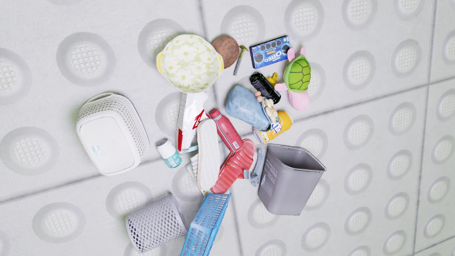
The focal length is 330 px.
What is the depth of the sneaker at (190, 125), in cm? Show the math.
Opposite edges: (193, 93), (183, 152)
True size across the view ≈ 20.9 cm
Size in the image = √((193 − 183)² + (152 − 93)²) = 60 px
Depth = focal length × true size ÷ size in the image = 330 × 20.9 ÷ 60 = 114.9 cm
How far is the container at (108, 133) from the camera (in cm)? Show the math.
Opposite edges: (93, 96), (130, 170)
True size across the view ≈ 25.9 cm
Size in the image = √((130 − 93)² + (170 − 96)²) = 83 px
Depth = focal length × true size ÷ size in the image = 330 × 25.9 ÷ 83 = 103.0 cm
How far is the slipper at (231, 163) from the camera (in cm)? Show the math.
Opposite edges: (250, 139), (216, 193)
True size across the view ≈ 24.3 cm
Size in the image = √((250 − 216)² + (193 − 139)²) = 64 px
Depth = focal length × true size ÷ size in the image = 330 × 24.3 ÷ 64 = 125.3 cm
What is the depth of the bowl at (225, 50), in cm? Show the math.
Opposite edges: (219, 36), (233, 64)
True size across the view ≈ 10.5 cm
Size in the image = √((233 − 219)² + (64 − 36)²) = 31 px
Depth = focal length × true size ÷ size in the image = 330 × 10.5 ÷ 31 = 111.8 cm
